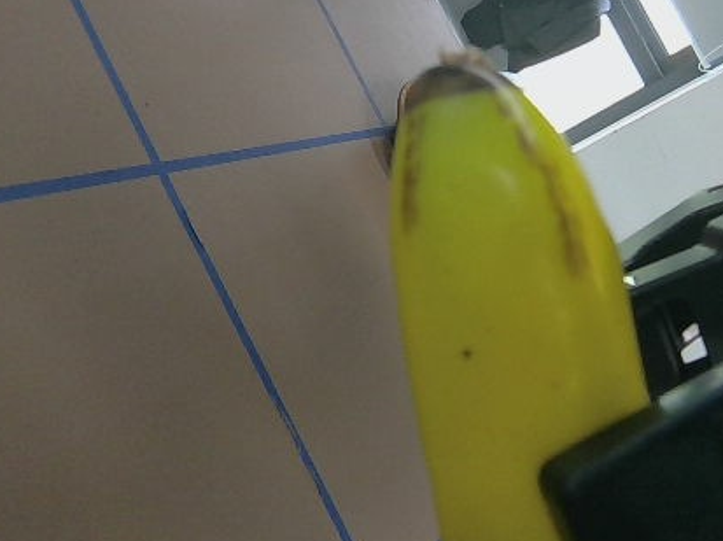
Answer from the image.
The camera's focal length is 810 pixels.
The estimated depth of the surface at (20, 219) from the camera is 21 in.
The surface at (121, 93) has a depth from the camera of 26 in.
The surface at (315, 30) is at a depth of 38 in.
